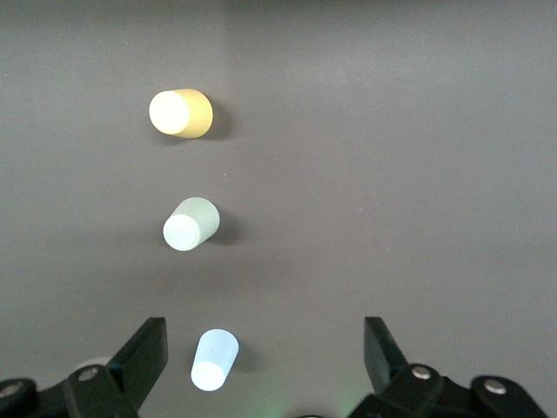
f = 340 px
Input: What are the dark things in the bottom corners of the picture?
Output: They are the black fingers of the gripper, with metal screws in them.
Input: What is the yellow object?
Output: It is a short, smooth cylinder with a pale, round end.
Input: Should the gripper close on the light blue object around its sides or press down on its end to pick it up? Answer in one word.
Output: Sides
Input: Please report the distance between the lens and the spot at [495, 123]. Round it. Write numbers in words.
Output: twenty-one inches
